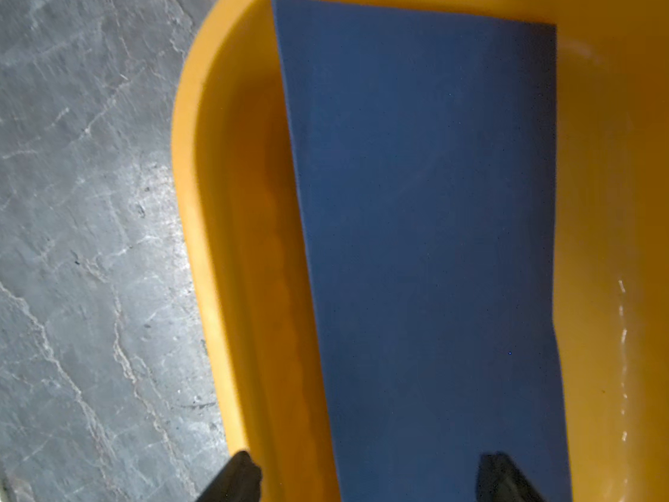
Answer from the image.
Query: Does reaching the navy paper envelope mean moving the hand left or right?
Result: Right, I think.
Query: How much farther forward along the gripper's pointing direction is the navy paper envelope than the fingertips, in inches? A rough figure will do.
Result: 2 inches.
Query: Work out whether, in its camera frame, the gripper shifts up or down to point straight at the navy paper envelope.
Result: Needs to go up.
